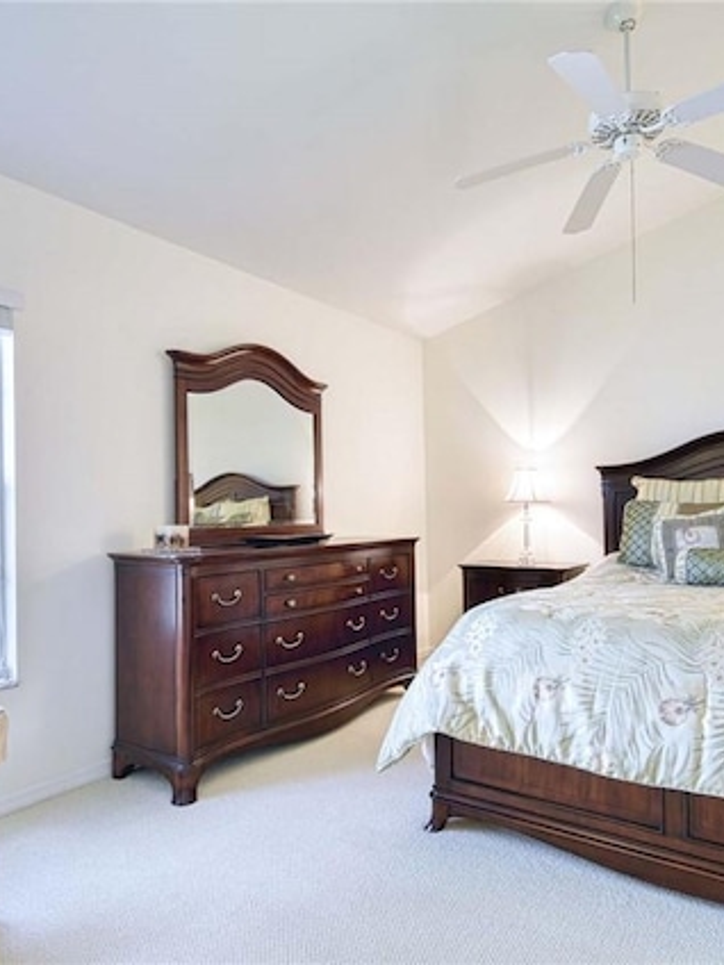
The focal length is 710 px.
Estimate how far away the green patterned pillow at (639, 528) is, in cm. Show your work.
Opposite edges: (642, 499), (635, 567)
Real size ≈ 38.8 cm
Size in pixels = √((642 − 635)² + (567 − 499)²) = 68 px
Distance = focal length × real size / size in pixels = 710 × 38.8 / 68 = 405.1 cm
